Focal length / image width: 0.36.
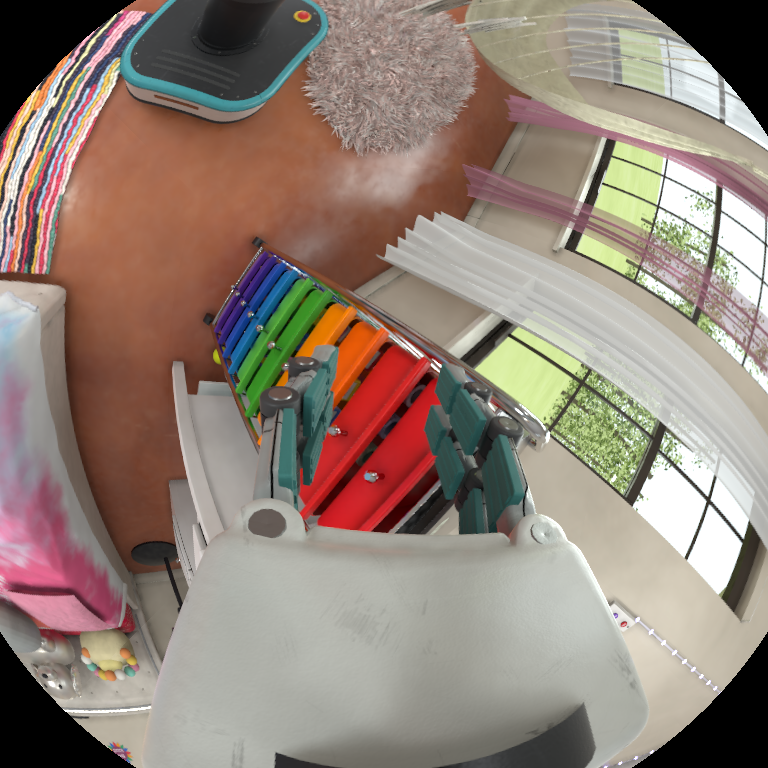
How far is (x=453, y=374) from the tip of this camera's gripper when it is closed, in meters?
0.041

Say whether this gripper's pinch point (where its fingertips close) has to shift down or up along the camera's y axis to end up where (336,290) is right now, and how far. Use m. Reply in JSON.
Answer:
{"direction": "up", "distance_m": 0.172}

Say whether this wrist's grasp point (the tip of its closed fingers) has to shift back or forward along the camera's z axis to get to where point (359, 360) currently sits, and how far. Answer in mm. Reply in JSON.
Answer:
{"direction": "forward", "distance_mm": 218}

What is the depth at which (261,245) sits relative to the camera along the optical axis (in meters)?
0.732

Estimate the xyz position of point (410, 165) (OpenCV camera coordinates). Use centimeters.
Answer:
(11.4, -94.0, 92.2)

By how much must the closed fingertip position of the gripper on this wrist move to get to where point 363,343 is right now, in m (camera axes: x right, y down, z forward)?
(-0.030, -0.070, 0.242)

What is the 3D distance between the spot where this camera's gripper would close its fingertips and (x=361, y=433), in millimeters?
209

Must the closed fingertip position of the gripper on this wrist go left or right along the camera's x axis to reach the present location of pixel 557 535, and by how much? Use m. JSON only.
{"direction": "right", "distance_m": 0.042}

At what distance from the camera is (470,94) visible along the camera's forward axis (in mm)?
775

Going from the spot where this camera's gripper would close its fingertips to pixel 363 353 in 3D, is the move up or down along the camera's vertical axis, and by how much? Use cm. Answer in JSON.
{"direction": "up", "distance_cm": 5.3}

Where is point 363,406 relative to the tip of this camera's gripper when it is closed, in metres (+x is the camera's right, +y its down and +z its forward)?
(-0.028, 0.017, 0.211)

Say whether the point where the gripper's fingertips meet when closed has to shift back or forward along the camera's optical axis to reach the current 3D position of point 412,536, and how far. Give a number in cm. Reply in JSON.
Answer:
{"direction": "back", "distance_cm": 9.5}

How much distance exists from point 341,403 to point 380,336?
0.182 meters

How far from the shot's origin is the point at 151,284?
613mm

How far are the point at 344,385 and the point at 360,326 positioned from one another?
0.095m

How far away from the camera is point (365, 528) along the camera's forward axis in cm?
29.2

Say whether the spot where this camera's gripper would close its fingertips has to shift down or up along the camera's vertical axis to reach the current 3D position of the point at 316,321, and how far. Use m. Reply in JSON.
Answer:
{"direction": "up", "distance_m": 0.140}

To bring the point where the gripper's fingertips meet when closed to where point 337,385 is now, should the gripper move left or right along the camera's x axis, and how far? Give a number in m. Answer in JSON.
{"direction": "left", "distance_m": 0.065}

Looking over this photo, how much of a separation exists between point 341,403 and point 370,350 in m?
0.165

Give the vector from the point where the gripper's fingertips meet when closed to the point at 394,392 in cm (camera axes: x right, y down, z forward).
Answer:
(1.2, -0.2, 17.7)
